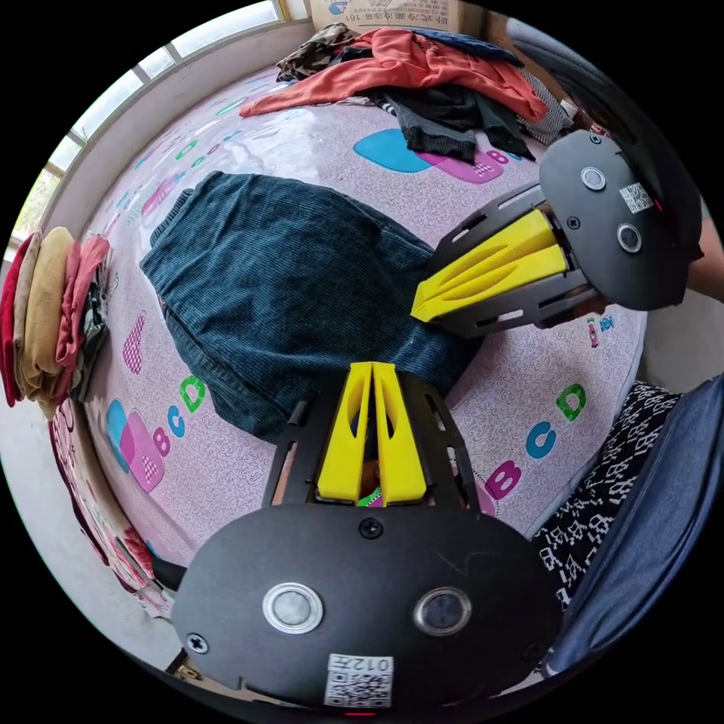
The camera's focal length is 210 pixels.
Taking depth into account, what's the distance between the spot at pixel (265,335) and the spot at pixel (403,244)?
A: 12.5 centimetres
B: 17.8 centimetres
B: 17.8 centimetres
How far away does the spot at pixel (403,244) sit from the point where this was shot?
A: 21.2 centimetres
B: 86.0 centimetres
C: 42.7 centimetres
D: 173.4 centimetres
A: 21.2 centimetres
Along the camera's depth axis, how much farther is the spot at pixel (212,511) than the spot at pixel (295,378)?
A: 18.4 centimetres
B: 2.3 centimetres
C: 9.3 centimetres
D: 4.7 centimetres
D: 4.7 centimetres
The spot at pixel (536,482) — depth?
A: 22.1 centimetres
B: 42.8 centimetres
C: 83.0 centimetres
D: 11.4 centimetres
A: 22.1 centimetres
Looking at this photo, what's the depth of the spot at pixel (522,430)?
A: 13.3 centimetres
B: 39.2 centimetres
C: 22.9 centimetres
C: 22.9 centimetres
Estimate the distance from the camera to the spot at pixel (437,374).
A: 6.0 centimetres
B: 11.1 centimetres
C: 20.7 centimetres
C: 20.7 centimetres
Where along the depth axis is the spot at pixel (265,335), counting from the camera?
A: 13.7 centimetres
B: 29.4 centimetres
C: 20.0 centimetres
D: 9.3 centimetres
C: 20.0 centimetres
